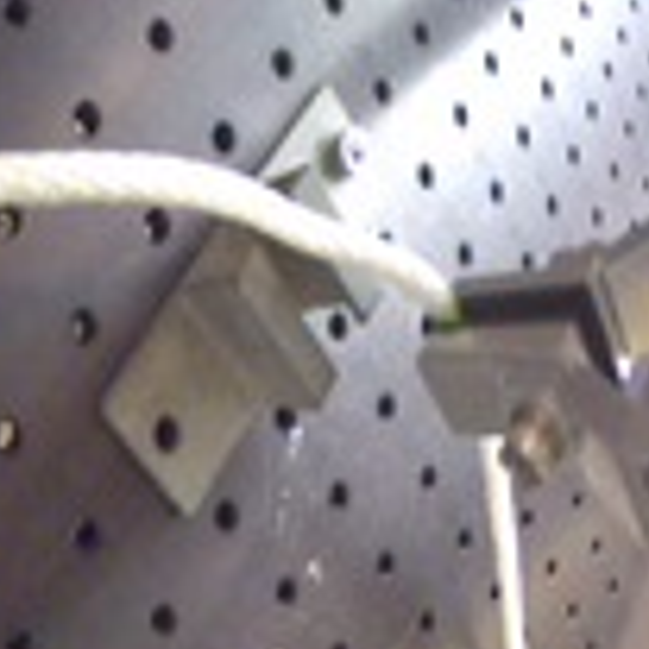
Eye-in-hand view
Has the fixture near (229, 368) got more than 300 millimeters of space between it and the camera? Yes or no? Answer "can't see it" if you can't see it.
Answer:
no
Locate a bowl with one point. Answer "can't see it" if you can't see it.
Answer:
can't see it
